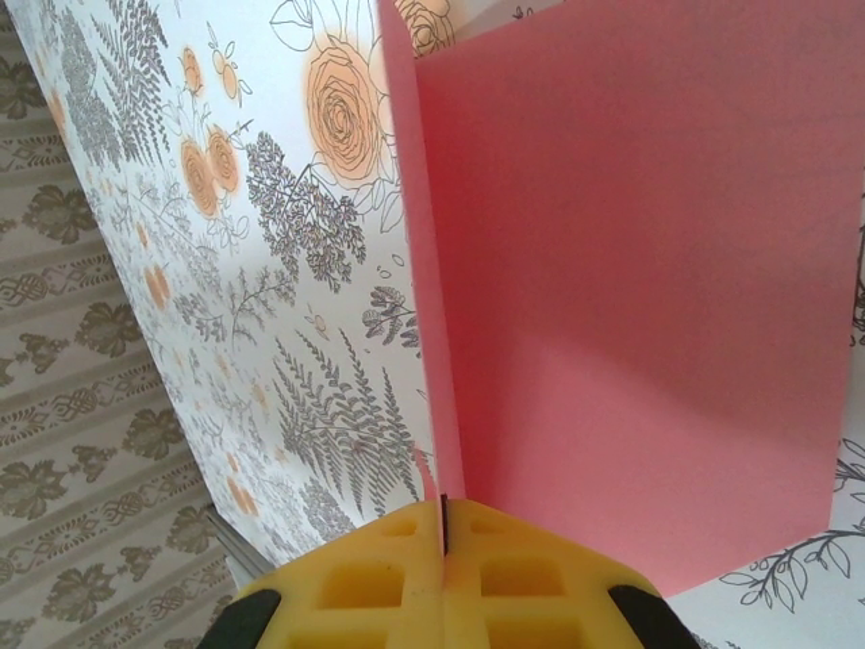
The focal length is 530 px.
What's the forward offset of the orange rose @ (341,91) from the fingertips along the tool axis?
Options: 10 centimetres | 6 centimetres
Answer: 10 centimetres
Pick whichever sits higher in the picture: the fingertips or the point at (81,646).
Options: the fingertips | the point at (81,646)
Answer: the fingertips
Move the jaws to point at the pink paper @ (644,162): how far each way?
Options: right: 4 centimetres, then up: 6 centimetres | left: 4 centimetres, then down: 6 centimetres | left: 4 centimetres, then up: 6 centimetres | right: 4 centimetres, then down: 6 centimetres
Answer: right: 4 centimetres, then up: 6 centimetres
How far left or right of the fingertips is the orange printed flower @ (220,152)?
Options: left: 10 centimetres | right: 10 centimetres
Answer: left: 10 centimetres
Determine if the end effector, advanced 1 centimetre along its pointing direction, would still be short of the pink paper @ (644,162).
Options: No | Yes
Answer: Yes
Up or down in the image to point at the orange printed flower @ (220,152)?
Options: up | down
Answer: up
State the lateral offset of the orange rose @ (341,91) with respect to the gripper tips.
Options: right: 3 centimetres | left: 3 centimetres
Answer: left: 3 centimetres
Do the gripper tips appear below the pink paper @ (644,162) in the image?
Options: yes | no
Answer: yes
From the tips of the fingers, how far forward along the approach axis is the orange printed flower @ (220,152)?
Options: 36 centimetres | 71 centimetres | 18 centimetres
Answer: 18 centimetres
